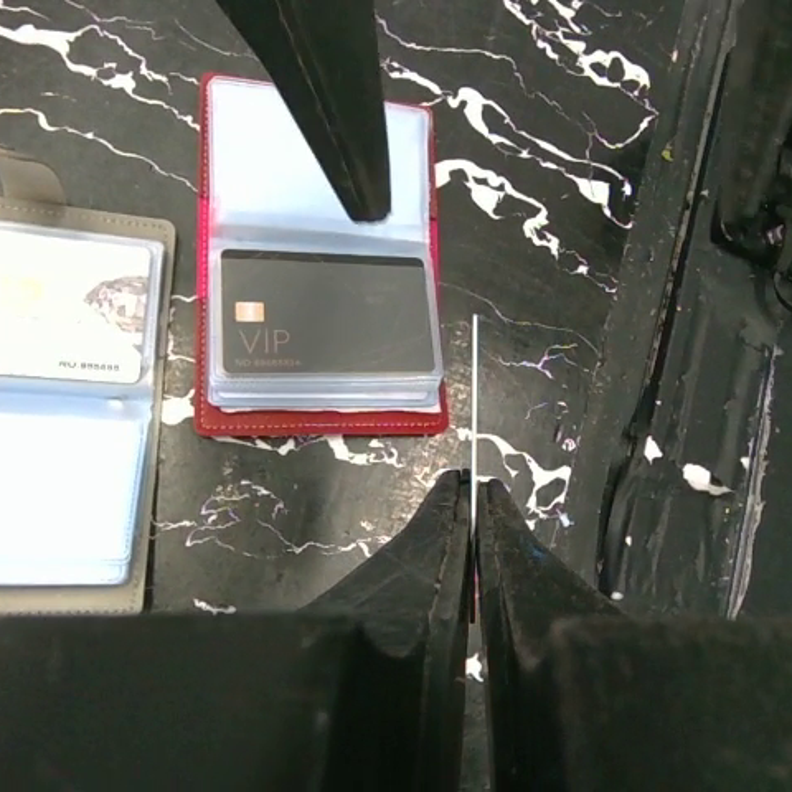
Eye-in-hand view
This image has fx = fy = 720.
- If this photo were printed on thin paper and held up to a light, would the dark VIP card at (329, 314) look to the right or left of the thin card at (474, 396) when seen from the back?
- Right
- Panning a tight window horizontally from the dark VIP card at (329, 314) toward the thin card at (474, 396): is that a pan to the left or right?
- Right
- Suppose two copies of the open red card holder at (276, 182) slid sideways at the same speed in opposite directions. Which way, left or right, is the one that exits the photo last going?
- Right
